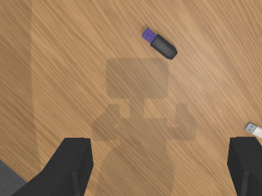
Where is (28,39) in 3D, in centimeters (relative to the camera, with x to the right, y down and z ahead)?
(-12.5, -7.1, 38.1)

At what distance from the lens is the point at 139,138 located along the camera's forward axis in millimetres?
426

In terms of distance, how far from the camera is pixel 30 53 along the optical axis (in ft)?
1.271

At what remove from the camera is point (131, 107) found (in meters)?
0.407

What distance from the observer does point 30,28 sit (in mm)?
375

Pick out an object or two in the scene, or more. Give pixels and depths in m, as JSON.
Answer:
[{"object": "plug", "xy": [160, 43], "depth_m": 0.355}]

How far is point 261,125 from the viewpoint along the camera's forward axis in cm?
40.4

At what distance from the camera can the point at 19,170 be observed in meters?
0.461

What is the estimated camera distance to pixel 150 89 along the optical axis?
394mm

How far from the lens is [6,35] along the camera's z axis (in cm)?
38.0
